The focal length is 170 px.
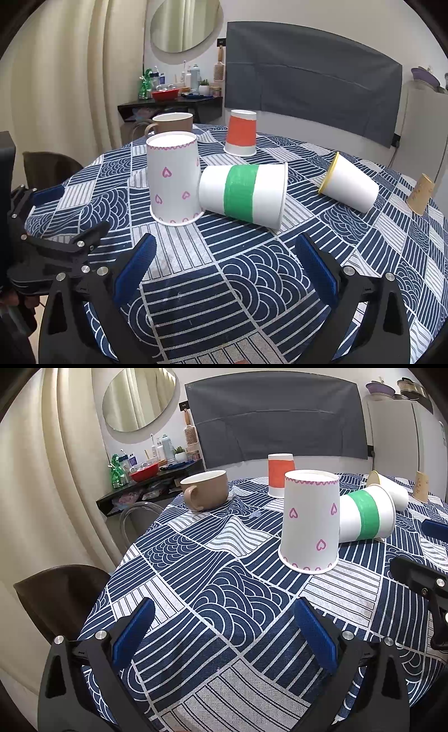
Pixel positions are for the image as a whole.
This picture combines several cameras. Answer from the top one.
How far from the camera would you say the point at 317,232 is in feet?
0.598

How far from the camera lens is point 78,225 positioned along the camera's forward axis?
0.497 ft

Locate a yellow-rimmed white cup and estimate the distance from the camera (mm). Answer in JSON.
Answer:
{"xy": [350, 182], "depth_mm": 198}

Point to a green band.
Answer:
[243,193]

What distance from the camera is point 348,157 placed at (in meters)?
0.411

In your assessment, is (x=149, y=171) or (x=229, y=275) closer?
(x=229, y=275)

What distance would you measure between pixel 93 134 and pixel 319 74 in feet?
4.523

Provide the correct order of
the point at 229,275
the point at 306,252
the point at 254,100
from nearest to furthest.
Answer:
the point at 306,252
the point at 229,275
the point at 254,100

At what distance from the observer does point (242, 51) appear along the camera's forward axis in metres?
0.789

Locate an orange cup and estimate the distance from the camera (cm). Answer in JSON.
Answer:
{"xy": [241, 133], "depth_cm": 33.5}

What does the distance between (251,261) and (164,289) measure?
8.4 cm

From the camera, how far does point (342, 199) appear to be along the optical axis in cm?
21.6

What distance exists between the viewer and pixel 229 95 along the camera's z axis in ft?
3.161

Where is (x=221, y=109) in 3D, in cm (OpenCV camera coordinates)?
(-1.1, -48.2, 101.8)

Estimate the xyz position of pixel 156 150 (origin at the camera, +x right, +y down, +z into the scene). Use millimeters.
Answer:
(-61, -32, 149)

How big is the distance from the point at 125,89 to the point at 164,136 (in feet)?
3.623

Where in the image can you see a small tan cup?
[421,193]

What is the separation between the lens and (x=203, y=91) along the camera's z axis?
0.949 meters

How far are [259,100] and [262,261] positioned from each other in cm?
97.3

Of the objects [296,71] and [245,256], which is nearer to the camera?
[245,256]

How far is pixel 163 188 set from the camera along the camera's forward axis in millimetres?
166
